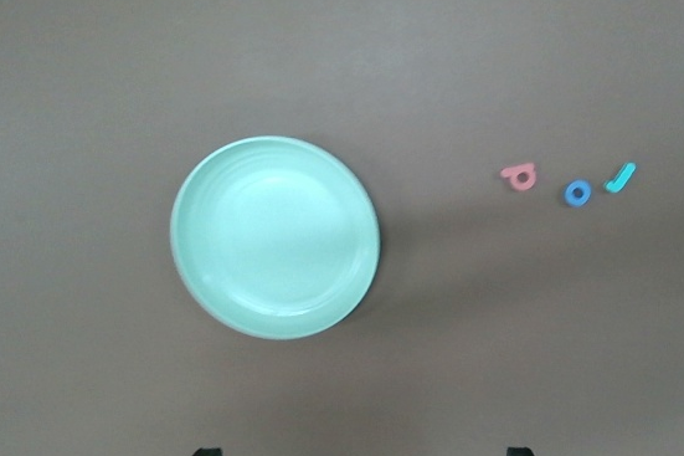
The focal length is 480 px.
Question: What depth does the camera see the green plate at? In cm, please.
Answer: Estimated at 47.6cm.

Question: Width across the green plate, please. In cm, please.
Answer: 19.8cm or so.

